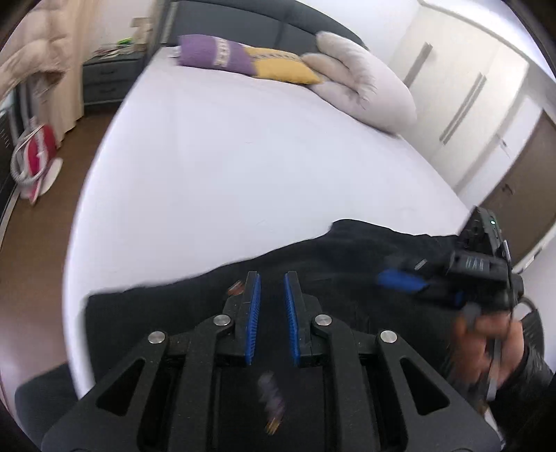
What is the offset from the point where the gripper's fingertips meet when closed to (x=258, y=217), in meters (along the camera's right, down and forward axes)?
(-0.019, -0.048, 0.185)

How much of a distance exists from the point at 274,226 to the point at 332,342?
0.834 ft

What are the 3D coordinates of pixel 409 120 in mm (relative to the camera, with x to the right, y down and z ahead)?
(861, -657, 1031)

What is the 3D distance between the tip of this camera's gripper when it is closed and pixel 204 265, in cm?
13.0

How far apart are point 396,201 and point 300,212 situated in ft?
1.19

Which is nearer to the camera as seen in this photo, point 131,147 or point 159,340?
point 159,340

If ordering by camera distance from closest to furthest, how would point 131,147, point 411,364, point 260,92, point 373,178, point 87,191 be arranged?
1. point 411,364
2. point 87,191
3. point 131,147
4. point 373,178
5. point 260,92

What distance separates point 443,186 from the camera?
3.342 feet

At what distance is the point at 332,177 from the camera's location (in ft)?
1.57

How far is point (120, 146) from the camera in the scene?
31.1 centimetres

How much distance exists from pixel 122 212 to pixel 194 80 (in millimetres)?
684

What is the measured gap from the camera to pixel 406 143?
133.7cm

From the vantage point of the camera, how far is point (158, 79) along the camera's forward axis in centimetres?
58.6

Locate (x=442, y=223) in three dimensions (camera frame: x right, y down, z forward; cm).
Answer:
(62.3, -1.1, 61.0)

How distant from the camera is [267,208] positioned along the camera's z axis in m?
0.34

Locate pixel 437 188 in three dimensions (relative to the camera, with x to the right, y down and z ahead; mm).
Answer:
(878, -197, 888)

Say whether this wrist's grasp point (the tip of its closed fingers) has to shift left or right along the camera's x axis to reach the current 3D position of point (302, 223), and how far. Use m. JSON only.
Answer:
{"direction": "right", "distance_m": 0.049}

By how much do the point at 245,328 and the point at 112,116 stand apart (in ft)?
6.03

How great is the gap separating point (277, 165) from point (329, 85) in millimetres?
1040

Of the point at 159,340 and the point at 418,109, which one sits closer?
the point at 159,340

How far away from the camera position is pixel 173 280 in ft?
0.69

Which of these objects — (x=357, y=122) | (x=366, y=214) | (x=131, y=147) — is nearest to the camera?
(x=131, y=147)

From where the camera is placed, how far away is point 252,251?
0.27 metres

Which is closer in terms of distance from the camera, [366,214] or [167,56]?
[366,214]

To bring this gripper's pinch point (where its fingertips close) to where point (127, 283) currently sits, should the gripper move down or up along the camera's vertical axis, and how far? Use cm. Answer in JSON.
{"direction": "down", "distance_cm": 2.6}

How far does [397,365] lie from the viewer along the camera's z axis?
50mm

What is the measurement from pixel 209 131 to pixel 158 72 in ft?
1.99
